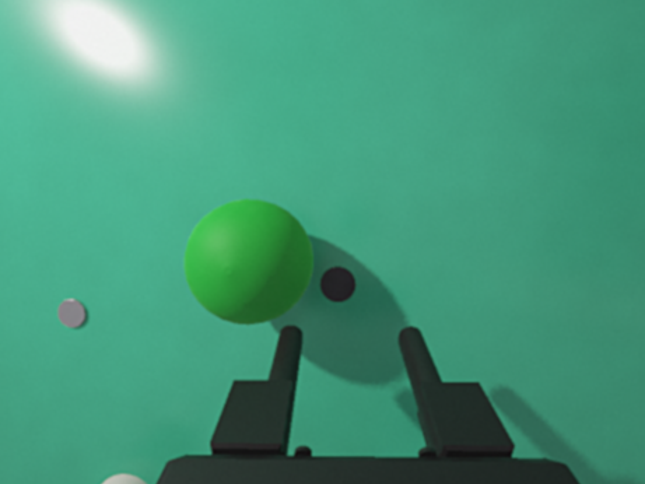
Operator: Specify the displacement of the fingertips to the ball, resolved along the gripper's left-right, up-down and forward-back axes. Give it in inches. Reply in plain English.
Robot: Estimate: 1.8 inches to the left, 1.6 inches up and 0.1 inches back.
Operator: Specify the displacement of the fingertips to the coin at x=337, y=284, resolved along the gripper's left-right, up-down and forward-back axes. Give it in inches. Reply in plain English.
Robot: Estimate: 0.2 inches to the left, 0.1 inches up and 2.0 inches forward.
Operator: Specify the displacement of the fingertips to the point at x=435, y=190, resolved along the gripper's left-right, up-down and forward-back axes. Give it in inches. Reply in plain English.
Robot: Estimate: 2.2 inches to the right, 2.3 inches up and 2.6 inches forward.
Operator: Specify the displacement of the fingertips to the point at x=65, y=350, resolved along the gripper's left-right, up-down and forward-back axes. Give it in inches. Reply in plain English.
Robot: Estimate: 7.6 inches to the left, 1.9 inches down and 1.9 inches forward.
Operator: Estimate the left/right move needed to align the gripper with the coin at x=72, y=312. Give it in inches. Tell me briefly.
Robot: From here, 7.2 inches to the left.
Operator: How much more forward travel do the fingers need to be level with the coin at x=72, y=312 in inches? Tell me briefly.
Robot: 2.1 inches ahead.
